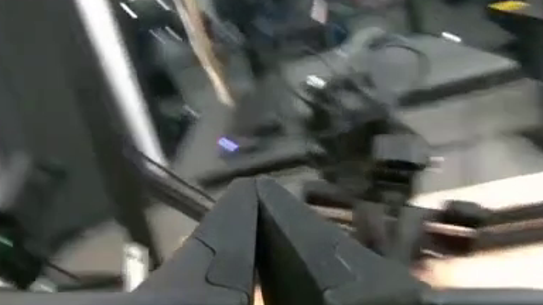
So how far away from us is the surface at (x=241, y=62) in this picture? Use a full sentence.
Along the camera's viewing axis, the surface at (x=241, y=62) is 3619 millimeters out.
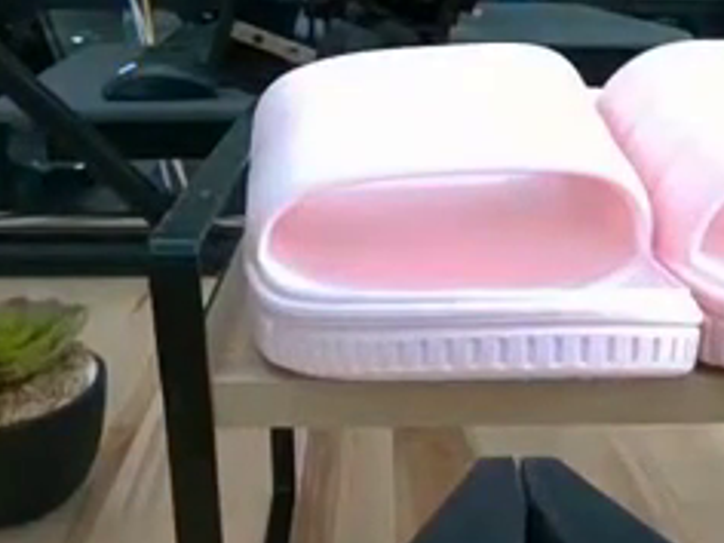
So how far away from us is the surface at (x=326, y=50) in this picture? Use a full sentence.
Along the camera's viewing axis, the surface at (x=326, y=50) is 588 millimeters out.
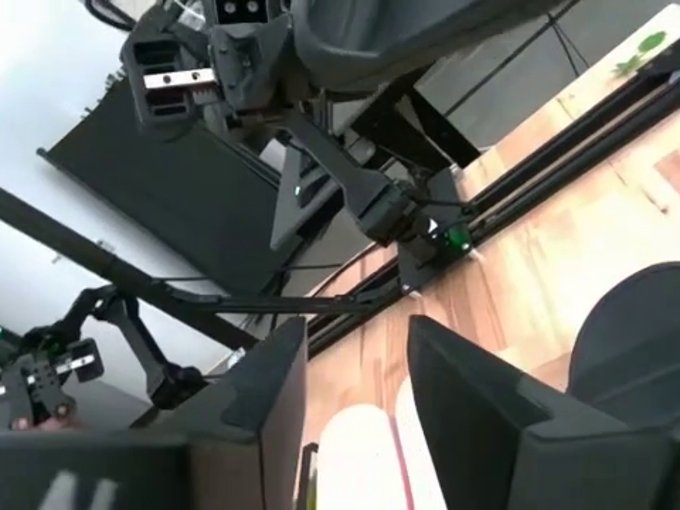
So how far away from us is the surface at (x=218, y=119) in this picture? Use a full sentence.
Along the camera's viewing axis, the surface at (x=218, y=119) is 312 millimeters out.
